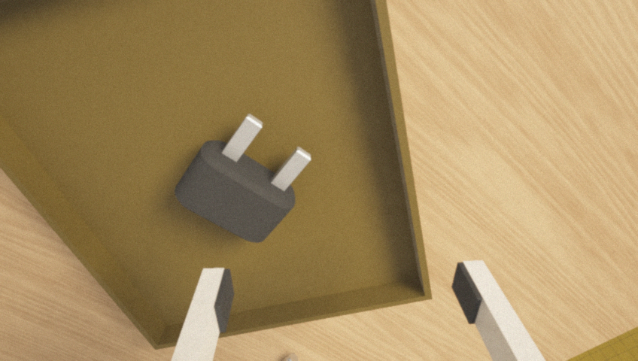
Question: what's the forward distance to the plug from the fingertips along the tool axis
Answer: Approximately 1.3 inches.

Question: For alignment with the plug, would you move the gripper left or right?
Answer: Left.

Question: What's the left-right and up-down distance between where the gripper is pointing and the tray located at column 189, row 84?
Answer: 2.1 inches left, then 1.9 inches up.

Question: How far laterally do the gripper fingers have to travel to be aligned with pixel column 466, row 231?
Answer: 2.6 inches right.

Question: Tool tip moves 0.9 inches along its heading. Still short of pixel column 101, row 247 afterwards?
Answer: Yes.

